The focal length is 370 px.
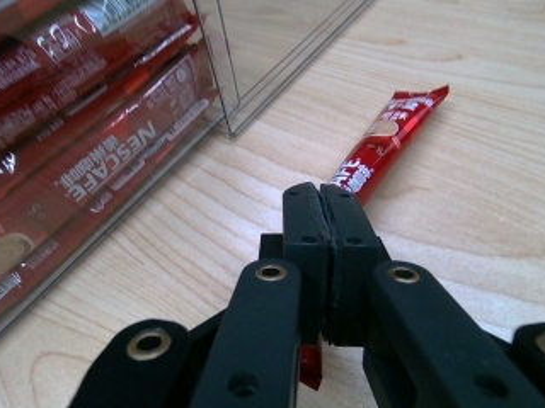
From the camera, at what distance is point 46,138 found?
112 mm

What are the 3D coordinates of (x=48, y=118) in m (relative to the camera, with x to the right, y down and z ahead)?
(-0.065, -0.025, 0.110)

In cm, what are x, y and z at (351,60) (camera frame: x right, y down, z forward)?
(4.4, -8.0, 20.3)

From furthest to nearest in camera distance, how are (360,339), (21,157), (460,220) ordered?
1. (460,220)
2. (21,157)
3. (360,339)

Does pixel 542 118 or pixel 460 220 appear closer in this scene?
pixel 460 220

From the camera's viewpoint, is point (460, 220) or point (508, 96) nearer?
point (460, 220)

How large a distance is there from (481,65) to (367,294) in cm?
16.9

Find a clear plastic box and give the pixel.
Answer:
(283,51)

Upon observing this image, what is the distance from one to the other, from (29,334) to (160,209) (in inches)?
2.44

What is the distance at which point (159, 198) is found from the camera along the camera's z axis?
0.159 m

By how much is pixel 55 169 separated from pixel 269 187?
3.03 inches

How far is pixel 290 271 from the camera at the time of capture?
7.3 centimetres

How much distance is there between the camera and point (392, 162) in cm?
14.2

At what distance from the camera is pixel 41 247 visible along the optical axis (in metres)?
0.126

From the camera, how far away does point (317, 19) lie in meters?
0.213

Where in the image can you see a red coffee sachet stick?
(389, 135)

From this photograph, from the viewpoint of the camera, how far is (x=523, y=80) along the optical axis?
177 millimetres

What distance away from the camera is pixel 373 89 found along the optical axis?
0.610 feet

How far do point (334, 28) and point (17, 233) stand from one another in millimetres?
186
